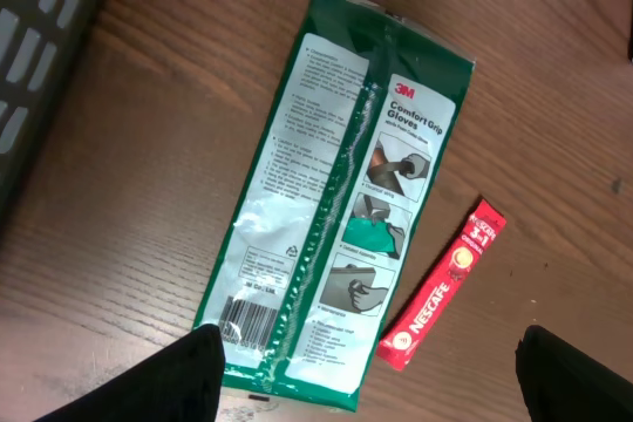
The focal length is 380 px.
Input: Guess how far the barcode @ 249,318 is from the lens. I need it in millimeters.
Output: Roughly 268 millimeters.
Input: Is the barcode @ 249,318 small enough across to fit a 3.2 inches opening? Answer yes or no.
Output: Yes.
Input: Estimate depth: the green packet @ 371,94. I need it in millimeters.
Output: Roughly 282 millimeters.
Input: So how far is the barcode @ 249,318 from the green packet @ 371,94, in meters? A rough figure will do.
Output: Roughly 0.18 meters.
